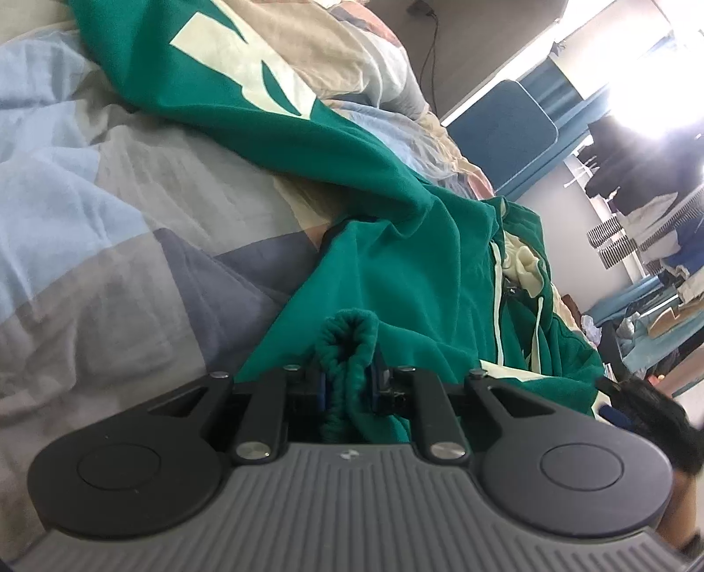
Measured in 3D, the distance from pixel (325, 174) to the patchwork bed cover at (88, 247) is 0.216 m.
From the camera, pixel (442, 53) is more distant than pixel (325, 174) by 0.928 m.
By my estimate, pixel (381, 550) is 0.038 m from the camera.
